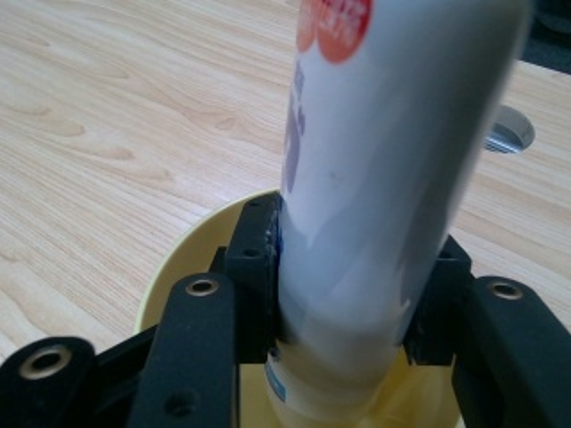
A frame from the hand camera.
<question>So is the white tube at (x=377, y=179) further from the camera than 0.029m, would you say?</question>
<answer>yes</answer>
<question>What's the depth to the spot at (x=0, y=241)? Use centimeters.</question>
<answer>24.0cm</answer>
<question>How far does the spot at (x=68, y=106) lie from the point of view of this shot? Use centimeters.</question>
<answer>30.6cm</answer>
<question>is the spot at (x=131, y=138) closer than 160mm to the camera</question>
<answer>no</answer>
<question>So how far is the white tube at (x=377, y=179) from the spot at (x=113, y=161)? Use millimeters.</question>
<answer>260mm</answer>
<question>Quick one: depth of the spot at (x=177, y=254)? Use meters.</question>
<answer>0.092m</answer>
